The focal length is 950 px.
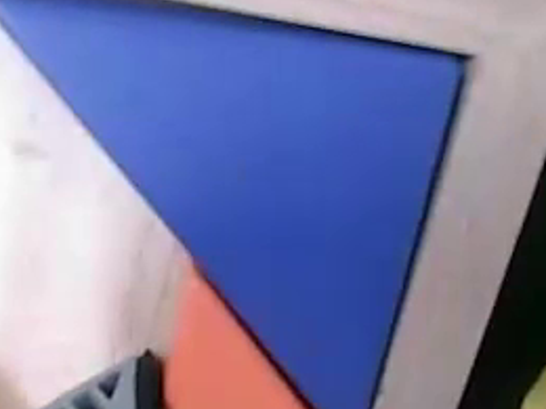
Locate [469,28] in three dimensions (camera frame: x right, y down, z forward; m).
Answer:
(0.021, -0.019, 0.105)

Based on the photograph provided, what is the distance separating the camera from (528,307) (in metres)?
0.12

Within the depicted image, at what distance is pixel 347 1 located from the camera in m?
0.10

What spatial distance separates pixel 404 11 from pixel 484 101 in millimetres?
14

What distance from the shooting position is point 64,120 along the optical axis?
0.367 feet

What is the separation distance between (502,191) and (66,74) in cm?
5.1

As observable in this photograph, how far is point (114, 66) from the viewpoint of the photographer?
0.10 meters

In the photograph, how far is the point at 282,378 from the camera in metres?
0.12

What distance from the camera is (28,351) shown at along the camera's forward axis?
0.406 feet

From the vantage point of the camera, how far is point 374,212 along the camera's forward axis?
0.369ft

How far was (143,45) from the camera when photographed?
103 millimetres

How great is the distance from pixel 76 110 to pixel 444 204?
0.143 ft

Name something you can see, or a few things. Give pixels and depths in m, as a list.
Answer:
- blue triangle (248,185): 0.110 m

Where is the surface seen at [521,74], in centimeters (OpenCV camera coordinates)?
(2.7, -1.4, 10.7)

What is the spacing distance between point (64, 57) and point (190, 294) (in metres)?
0.03
